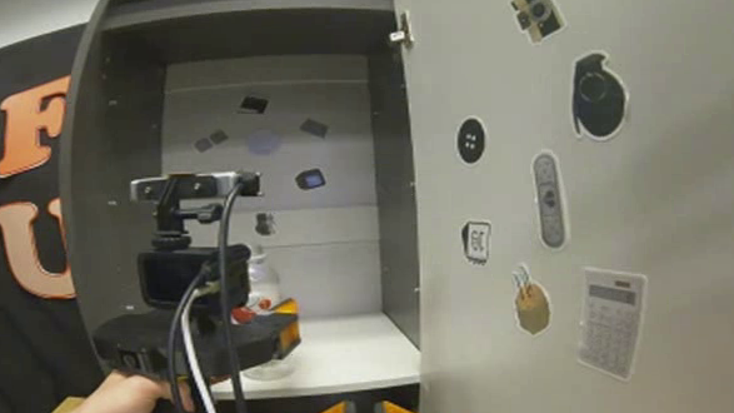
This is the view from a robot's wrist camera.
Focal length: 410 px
The spot at pixel (63,353) closer than the spot at pixel (129,13)?
(A) Yes (B) No
(B)
How far off is the spot at pixel (191,1) from whoever took this picture?
(A) 278 millimetres (B) 448 millimetres
(A)
Distance of the spot at pixel (40,393) from the lens?
(A) 506 millimetres (B) 1558 millimetres (C) 888 millimetres (D) 289 millimetres
(A)
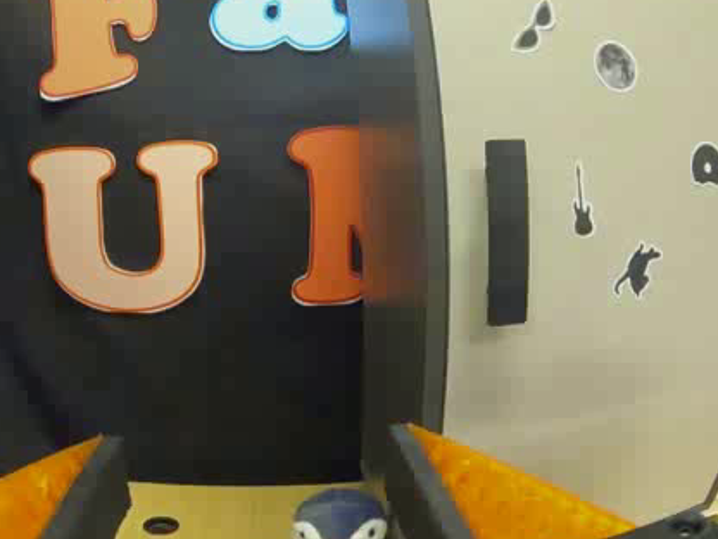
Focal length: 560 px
The spot at pixel (85,57) closer than the spot at pixel (373,240)?
(A) Yes (B) No
(B)
How far off is the spot at pixel (554,334) from whoever took this picture?
(A) 656 millimetres (B) 274 millimetres (C) 424 millimetres (D) 177 millimetres
(C)
Distance of the spot at pixel (444,272) from the lens?
(A) 1687 millimetres (B) 417 millimetres (C) 1059 millimetres (D) 664 millimetres
(B)
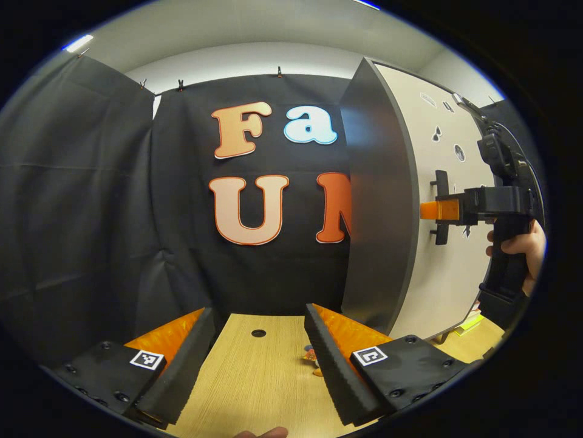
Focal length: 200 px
The spot at pixel (143,254) closer than the spot at pixel (365,143)?
(A) No (B) Yes
(A)
How far off is the spot at pixel (283,193) from whoever took this picture?
(A) 1467 millimetres (B) 761 millimetres
(B)
Distance of the spot at pixel (152,93) from the lens?
(A) 627 millimetres (B) 1249 millimetres
(A)
